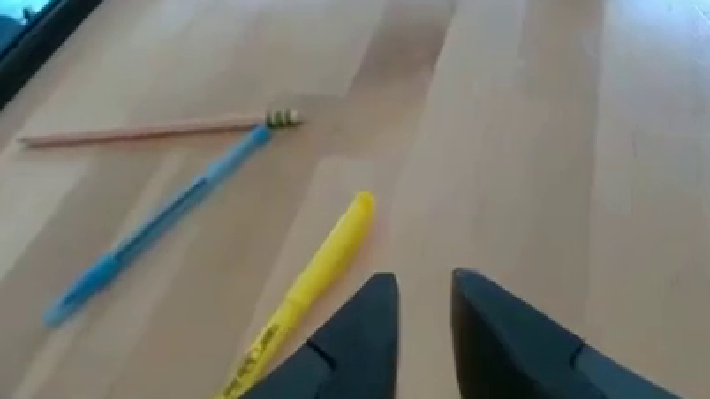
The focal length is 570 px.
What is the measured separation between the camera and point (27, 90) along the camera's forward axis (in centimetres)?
40.7

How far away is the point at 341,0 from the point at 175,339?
0.272 meters

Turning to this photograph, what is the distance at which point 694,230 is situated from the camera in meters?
0.254

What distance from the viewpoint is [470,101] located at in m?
0.329

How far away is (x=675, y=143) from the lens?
286 millimetres

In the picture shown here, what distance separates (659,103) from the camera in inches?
12.03

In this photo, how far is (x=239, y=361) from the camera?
0.814ft

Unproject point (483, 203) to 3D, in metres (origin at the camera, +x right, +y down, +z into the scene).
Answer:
(0.063, 0.002, 0.282)

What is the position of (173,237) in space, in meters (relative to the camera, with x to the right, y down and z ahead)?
(-0.095, 0.020, 0.298)

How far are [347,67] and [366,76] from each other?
0.016 meters

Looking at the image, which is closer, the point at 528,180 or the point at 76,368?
the point at 76,368

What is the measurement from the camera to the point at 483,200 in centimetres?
28.3

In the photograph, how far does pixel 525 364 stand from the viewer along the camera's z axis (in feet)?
0.223

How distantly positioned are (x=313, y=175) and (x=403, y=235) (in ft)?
0.214

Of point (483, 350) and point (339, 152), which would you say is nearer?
point (483, 350)

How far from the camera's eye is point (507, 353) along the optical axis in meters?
0.072

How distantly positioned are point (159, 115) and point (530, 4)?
9.97 inches

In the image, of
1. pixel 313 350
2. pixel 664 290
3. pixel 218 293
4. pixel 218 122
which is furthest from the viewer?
pixel 218 122

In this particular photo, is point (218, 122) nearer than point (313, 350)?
No

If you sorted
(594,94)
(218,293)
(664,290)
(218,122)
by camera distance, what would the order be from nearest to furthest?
(664,290) → (218,293) → (594,94) → (218,122)

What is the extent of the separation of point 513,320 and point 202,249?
0.231 metres

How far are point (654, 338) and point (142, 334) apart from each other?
221mm

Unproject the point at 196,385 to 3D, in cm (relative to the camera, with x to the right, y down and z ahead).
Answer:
(-6.8, 8.0, 24.4)
